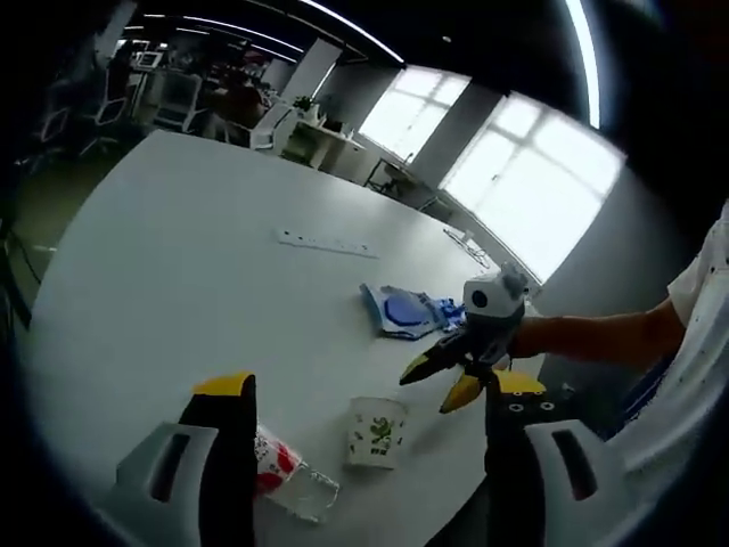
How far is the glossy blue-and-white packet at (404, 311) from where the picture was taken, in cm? The camera is 50 centimeters from the glossy blue-and-white packet at (404, 311).
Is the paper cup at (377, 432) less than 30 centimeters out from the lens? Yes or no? Yes.
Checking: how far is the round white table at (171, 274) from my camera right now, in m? About 0.25 meters.
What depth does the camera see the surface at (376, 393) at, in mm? The surface at (376, 393) sits about 316 millimeters away.
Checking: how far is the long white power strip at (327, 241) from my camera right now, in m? 0.58 meters or so.
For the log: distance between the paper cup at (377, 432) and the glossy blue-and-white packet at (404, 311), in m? It's about 0.31 meters.
